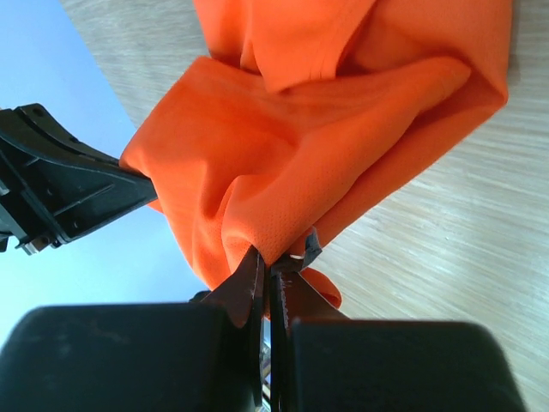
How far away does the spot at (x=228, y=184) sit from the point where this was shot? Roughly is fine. about 18 centimeters
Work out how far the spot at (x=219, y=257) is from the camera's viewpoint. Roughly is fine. about 18 centimeters
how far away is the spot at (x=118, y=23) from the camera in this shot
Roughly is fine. about 41 centimeters
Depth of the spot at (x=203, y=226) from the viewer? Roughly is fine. about 18 centimeters
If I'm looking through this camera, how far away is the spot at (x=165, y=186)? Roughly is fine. about 21 centimeters
